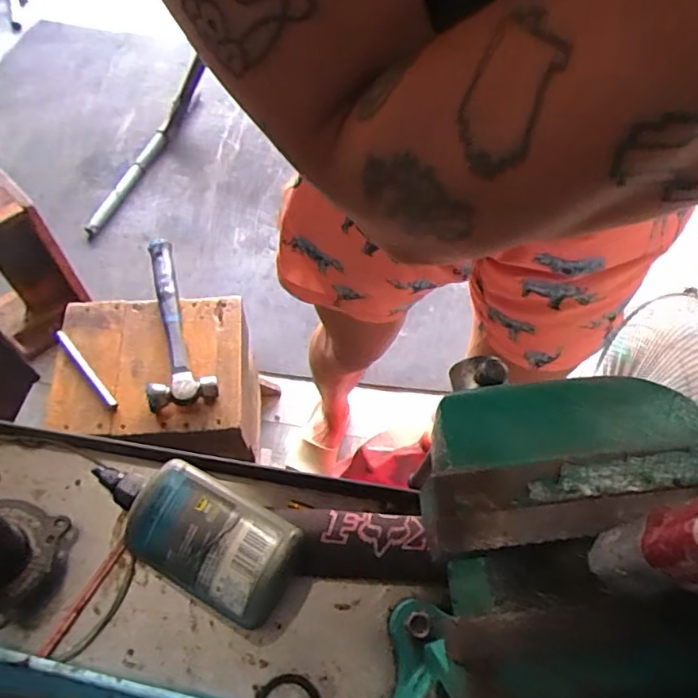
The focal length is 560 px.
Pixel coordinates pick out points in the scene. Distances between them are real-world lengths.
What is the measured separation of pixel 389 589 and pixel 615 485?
0.202m

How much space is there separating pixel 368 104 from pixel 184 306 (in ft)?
2.793

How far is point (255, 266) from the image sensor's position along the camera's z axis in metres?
1.568

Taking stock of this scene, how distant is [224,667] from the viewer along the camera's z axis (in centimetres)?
32.3

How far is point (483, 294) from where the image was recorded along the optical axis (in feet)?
2.144

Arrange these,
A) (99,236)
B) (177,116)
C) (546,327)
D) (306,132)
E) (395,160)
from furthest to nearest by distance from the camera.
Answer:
(177,116) → (99,236) → (546,327) → (306,132) → (395,160)

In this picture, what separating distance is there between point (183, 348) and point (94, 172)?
1.059 metres

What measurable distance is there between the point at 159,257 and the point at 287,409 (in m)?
0.497

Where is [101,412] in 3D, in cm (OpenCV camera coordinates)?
(-38.4, 9.8, 86.0)

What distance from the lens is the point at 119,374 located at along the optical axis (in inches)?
35.59

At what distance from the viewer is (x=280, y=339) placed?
1.423 metres

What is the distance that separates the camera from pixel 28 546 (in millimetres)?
327

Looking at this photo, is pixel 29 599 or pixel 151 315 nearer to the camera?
pixel 29 599

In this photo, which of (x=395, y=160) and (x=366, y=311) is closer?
(x=395, y=160)

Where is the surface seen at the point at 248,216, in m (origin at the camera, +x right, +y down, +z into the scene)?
(-0.304, -0.400, 1.683)

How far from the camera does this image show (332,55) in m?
0.189

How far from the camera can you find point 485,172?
0.527 feet

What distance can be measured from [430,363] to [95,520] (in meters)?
1.141

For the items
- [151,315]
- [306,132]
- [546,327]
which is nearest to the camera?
[306,132]

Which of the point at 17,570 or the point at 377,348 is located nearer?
the point at 17,570

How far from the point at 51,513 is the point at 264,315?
111.3 centimetres

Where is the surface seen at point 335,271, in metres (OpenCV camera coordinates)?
(-0.015, -0.085, 0.609)

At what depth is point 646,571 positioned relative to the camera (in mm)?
146
